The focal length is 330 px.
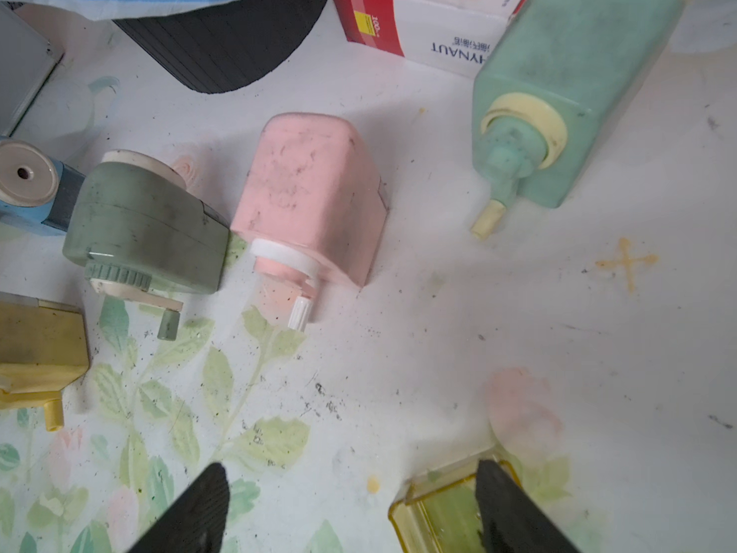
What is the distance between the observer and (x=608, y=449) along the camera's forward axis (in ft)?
0.53

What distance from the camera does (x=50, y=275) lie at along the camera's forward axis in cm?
30.4

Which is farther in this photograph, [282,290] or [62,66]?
[62,66]

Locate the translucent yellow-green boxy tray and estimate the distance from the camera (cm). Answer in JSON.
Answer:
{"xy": [440, 525], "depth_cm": 16.9}

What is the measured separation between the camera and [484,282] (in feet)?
0.64

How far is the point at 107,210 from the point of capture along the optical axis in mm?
176

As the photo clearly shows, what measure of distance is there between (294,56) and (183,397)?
265mm

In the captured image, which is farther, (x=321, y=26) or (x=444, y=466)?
(x=321, y=26)

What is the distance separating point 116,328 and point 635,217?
365 millimetres

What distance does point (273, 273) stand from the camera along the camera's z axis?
0.16 meters

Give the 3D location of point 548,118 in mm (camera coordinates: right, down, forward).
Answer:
(68, -56, 133)

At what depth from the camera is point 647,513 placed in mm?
153

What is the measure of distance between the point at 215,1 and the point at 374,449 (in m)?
0.28

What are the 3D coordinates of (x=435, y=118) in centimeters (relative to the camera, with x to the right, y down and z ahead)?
(4.4, -9.8, 22.8)

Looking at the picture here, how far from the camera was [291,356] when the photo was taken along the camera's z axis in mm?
217

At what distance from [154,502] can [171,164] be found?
0.25 metres

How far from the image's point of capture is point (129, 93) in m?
0.33

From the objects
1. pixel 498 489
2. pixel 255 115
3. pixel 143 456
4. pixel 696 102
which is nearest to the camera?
pixel 498 489
